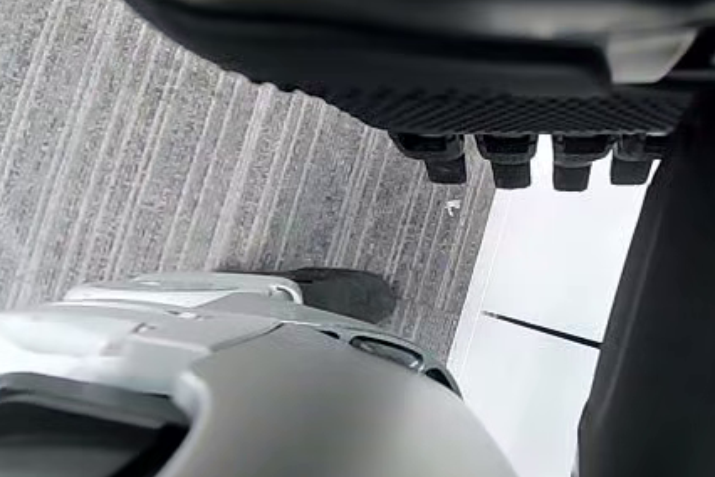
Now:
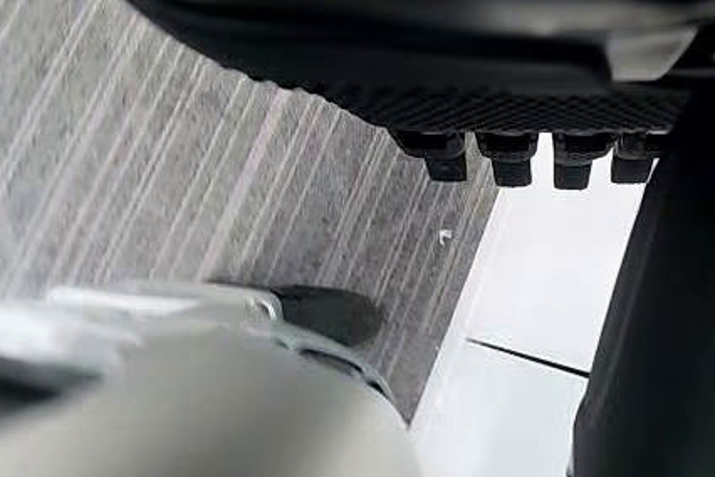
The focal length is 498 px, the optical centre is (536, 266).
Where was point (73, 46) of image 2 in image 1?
[52, 31]
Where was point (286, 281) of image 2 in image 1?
[296, 264]
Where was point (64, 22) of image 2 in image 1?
[41, 8]
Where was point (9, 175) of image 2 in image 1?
[5, 174]
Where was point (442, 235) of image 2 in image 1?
[450, 206]
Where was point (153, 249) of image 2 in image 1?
[159, 239]
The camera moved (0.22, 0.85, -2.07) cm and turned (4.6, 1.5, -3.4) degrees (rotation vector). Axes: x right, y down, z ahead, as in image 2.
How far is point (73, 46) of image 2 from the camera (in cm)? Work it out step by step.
In image 1: (52, 31)
Lens distortion: too large to triangulate
Estimated depth ≈ 51.4 cm
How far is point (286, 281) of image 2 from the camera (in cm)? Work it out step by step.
In image 1: (296, 264)
Lens distortion: small
Corrected for the turn = (296, 264) rotated by (-4.6, -1.5, 3.4) degrees = (279, 289)
Disparity in y = 289 - 281 = 8 px, too small to triangulate
Estimated depth ≈ 57.5 cm
